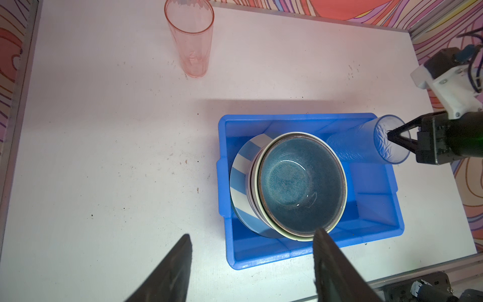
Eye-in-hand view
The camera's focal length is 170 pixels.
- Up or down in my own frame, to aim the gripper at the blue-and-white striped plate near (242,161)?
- down
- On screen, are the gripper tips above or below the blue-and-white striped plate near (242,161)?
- below
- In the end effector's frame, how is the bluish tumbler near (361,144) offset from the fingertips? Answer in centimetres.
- 25 cm right, 6 cm down, 25 cm forward
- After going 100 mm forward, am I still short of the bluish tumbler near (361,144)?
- yes
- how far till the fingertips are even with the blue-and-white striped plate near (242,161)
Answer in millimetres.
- roughly 238 mm
